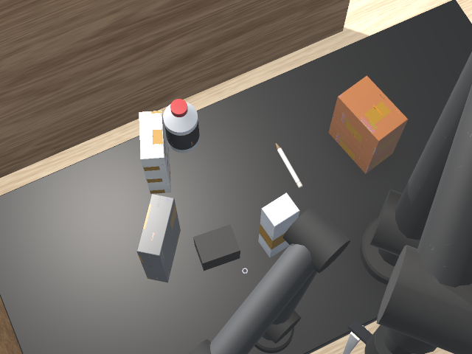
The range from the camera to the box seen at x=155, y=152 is 1.38 metres.
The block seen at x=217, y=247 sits 1.44 metres from the camera.
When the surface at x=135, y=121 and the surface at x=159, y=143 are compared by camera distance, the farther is the surface at x=135, y=121.
